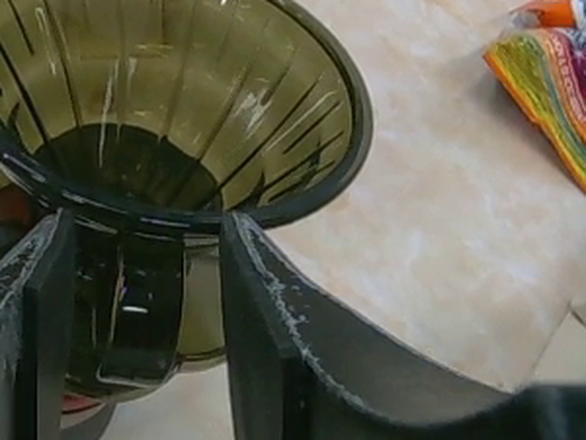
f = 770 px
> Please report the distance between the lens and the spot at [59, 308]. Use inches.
about 4.8 inches
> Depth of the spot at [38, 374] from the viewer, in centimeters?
about 10.0 centimeters
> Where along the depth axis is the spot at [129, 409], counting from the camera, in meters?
about 0.355 meters
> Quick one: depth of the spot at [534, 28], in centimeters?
about 54.7 centimeters
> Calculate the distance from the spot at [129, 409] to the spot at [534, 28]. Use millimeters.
about 377 millimeters
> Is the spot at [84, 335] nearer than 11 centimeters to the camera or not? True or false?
false
